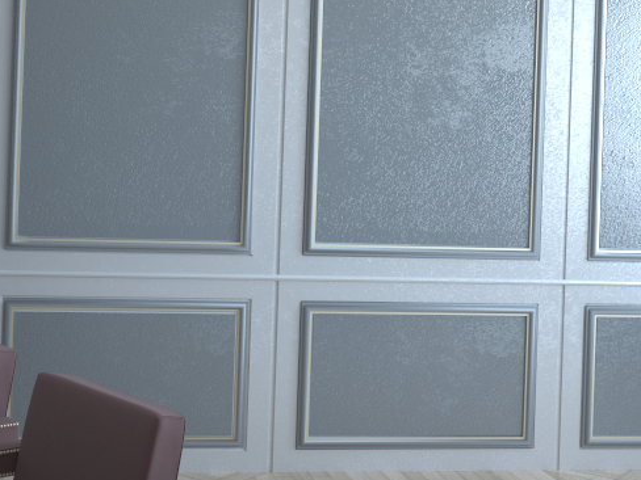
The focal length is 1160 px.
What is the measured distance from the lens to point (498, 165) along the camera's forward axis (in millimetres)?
4145

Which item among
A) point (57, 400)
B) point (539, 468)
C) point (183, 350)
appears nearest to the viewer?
point (57, 400)

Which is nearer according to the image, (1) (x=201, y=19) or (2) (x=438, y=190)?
(1) (x=201, y=19)

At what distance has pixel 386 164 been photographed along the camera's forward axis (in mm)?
4047

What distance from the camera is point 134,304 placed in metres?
3.88

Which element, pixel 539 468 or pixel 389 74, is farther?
pixel 539 468

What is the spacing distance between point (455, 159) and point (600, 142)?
539 mm

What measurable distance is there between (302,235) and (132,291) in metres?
0.61

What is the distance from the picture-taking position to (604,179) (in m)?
4.25

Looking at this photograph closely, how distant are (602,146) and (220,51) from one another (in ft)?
4.61

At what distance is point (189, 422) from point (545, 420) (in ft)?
4.14

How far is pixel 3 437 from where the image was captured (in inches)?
105

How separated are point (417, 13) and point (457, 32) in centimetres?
16

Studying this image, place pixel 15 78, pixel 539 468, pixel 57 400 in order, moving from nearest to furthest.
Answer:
pixel 57 400, pixel 15 78, pixel 539 468

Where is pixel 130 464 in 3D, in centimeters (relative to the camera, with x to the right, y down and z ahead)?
(-35, 42, 219)

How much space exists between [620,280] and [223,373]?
1.45 m

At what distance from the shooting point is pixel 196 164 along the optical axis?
3890 millimetres

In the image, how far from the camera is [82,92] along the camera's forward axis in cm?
377

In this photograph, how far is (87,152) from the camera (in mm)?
3799

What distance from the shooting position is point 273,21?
390 cm

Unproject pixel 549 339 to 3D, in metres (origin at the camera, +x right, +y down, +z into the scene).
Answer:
(0.80, 0.34, 4.25)

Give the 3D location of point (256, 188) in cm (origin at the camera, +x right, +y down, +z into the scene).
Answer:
(-22, -18, 395)

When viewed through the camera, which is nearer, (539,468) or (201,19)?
(201,19)
